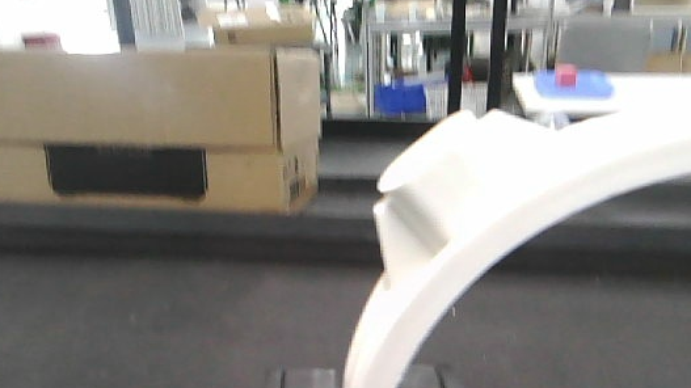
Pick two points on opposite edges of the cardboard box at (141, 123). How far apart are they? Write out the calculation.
Actual size: about 21.6 cm
Opposite edges: (141, 53), (141, 205)
Apparent size = 205 - 53 = 152 px
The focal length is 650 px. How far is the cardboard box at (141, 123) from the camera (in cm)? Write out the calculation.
Distance from the camera = focal length * actual size / apparent size = 650 * 21.6 / 152 = 92.4 cm
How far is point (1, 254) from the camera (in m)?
0.997
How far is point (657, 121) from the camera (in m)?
0.082
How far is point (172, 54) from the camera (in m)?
0.872
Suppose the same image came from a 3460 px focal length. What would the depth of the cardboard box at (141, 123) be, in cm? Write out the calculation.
Distance from the camera = focal length * actual size / apparent size = 3460 * 21.6 / 152 = 491.7 cm
